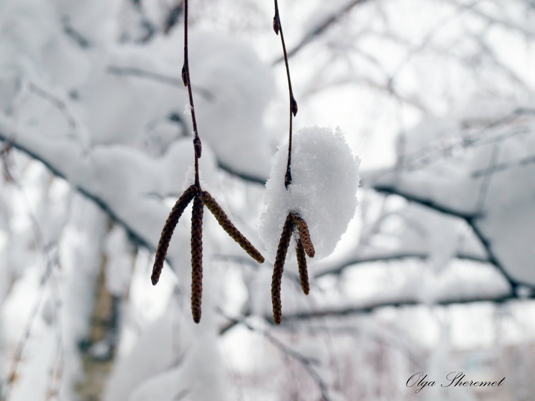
Query: Measure the straight-line distance from the surface at (513, 150) to the thin dark branch in background at pixel (389, 258). A rough figure will do. Write numbers in words.
Result: twenty-nine centimetres
Query: Let me know the depth of the surface at (70, 76). A rough figure will do. Write numbers in words.
Result: sixty-five centimetres
Query: Quick one: depth of the thin dark branch in background at pixel (389, 258)? A rough figure will do. Write numbers in words.
Result: ninety-three centimetres
Query: Any idea how far the surface at (229, 75) is from the surface at (70, 76)? A rough figure will do. Write numbers in words.
Result: twenty-one centimetres
